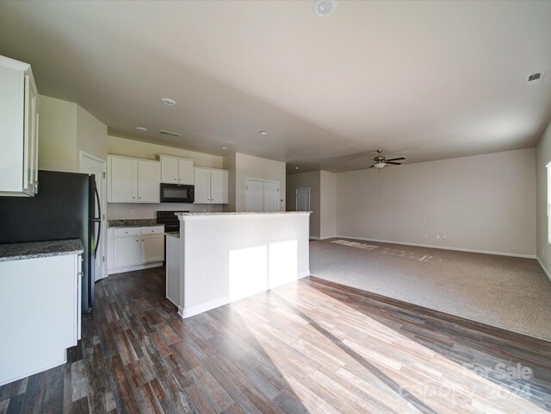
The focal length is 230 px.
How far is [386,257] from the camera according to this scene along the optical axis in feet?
19.1

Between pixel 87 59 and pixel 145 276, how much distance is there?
3.41 m

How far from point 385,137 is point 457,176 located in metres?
3.80

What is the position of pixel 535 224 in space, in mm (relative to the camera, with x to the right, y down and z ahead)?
(6500, 441, 5672)

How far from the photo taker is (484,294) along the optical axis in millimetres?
3385

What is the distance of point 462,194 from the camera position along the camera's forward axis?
675 centimetres

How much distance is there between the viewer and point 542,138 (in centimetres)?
462

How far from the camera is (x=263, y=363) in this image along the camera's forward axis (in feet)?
6.25

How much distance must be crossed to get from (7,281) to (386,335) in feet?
10.7

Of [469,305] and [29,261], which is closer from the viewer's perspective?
[29,261]

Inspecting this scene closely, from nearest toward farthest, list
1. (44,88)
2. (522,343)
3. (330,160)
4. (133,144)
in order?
1. (522,343)
2. (44,88)
3. (133,144)
4. (330,160)

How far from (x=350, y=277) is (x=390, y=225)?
4.92 m

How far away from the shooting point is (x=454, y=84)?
8.80 feet

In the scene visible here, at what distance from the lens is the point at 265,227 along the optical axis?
11.8 feet

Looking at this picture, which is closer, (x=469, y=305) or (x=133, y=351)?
(x=133, y=351)

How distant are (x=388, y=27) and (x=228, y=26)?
1294mm

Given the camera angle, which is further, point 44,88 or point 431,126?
point 431,126

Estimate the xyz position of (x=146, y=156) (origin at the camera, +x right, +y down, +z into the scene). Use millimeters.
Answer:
(-2945, -1152, 5199)

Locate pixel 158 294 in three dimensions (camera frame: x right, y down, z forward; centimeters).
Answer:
(-173, 130, 338)

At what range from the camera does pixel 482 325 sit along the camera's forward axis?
8.23ft

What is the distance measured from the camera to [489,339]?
7.39 ft

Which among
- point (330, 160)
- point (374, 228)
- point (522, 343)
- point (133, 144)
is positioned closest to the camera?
point (522, 343)

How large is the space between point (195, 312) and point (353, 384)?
188 cm
